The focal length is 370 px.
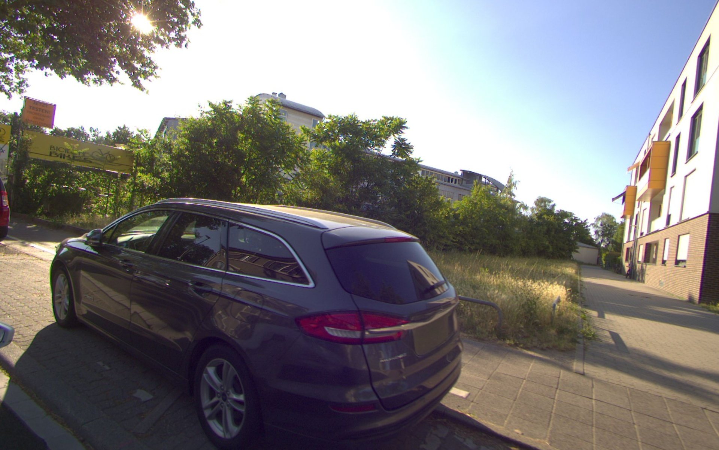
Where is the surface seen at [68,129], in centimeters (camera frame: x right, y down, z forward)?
(-4404, -1526, 5554)

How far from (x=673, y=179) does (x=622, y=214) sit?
1971 centimetres

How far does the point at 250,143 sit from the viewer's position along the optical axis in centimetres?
2062

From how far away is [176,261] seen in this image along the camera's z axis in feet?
9.20

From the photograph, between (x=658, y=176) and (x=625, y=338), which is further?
(x=658, y=176)

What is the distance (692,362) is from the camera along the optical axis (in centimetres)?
527

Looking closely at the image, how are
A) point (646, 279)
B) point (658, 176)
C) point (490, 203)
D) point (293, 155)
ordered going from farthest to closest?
point (490, 203) → point (646, 279) → point (658, 176) → point (293, 155)

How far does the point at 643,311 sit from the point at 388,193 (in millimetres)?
18338

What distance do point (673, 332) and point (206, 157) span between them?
1714 cm

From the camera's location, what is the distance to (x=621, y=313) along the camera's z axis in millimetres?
9685

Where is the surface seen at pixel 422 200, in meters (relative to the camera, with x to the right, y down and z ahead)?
(5.11, -2.79, 30.72)

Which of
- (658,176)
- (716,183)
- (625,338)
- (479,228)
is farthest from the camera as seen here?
(479,228)

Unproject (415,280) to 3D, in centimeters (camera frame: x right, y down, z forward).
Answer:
(36, 29, 245)

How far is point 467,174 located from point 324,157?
56187 millimetres

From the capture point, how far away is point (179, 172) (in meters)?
17.2

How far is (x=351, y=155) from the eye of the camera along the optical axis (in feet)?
75.4

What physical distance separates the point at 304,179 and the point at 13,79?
14373mm

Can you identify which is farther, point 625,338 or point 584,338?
point 625,338

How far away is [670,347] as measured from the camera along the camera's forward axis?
610 centimetres

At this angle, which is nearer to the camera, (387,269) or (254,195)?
(387,269)

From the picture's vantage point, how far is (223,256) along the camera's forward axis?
2544 mm

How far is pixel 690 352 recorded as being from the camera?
596 centimetres

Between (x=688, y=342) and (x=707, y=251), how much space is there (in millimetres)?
10784
